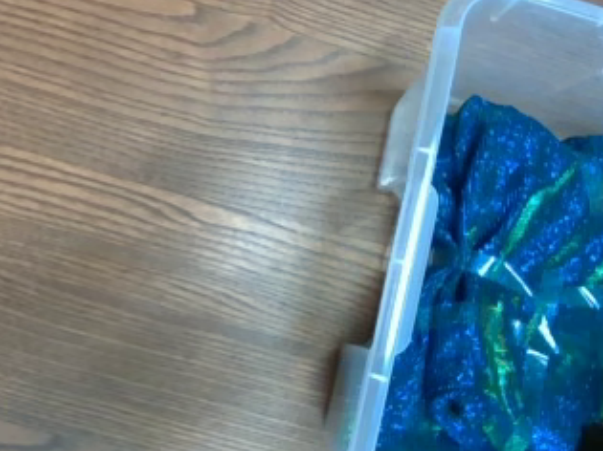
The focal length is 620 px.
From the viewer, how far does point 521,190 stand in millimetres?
346

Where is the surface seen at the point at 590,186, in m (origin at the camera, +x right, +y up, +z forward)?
(0.166, 0.023, 0.359)

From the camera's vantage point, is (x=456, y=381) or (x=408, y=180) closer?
(x=408, y=180)

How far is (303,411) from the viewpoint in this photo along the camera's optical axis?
1.300ft

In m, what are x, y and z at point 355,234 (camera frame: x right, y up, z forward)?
(0.035, -0.006, 0.408)

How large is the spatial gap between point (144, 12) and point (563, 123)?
280 millimetres

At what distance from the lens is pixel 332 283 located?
1.324ft

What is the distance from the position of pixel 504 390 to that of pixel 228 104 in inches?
9.32

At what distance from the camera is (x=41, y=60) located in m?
0.39

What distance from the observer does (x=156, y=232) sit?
0.39m

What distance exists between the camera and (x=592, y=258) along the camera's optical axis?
1.147ft

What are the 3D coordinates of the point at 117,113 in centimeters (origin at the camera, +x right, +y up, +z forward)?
(-11.6, 7.1, 39.0)

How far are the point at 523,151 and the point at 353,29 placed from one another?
0.463 feet

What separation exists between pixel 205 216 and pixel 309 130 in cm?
8.8

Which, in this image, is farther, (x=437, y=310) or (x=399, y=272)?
(x=437, y=310)

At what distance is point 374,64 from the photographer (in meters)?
0.42

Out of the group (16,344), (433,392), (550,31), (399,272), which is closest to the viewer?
(399,272)

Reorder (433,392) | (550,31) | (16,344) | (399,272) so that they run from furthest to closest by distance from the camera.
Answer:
(16,344), (433,392), (550,31), (399,272)

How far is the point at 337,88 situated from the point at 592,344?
0.22 meters

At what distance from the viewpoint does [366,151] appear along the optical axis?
1.351ft

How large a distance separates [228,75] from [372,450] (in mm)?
248

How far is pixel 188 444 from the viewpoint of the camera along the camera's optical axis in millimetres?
385

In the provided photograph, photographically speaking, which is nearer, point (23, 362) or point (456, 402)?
point (456, 402)
